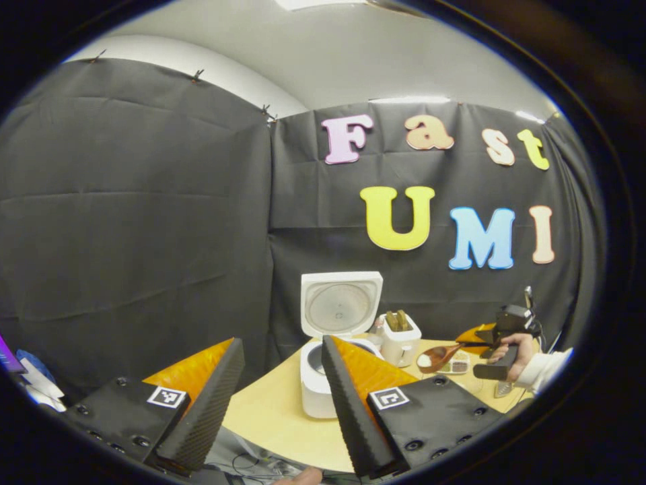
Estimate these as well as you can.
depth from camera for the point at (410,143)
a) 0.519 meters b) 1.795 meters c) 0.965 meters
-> c) 0.965 meters
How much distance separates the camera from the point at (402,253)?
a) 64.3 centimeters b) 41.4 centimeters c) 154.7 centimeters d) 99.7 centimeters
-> d) 99.7 centimeters
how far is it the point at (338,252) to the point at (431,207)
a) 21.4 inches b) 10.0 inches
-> a) 21.4 inches
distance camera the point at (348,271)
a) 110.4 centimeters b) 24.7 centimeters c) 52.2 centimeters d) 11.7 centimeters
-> a) 110.4 centimeters
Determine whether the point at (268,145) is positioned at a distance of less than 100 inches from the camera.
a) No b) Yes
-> b) Yes
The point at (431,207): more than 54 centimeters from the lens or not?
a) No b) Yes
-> b) Yes
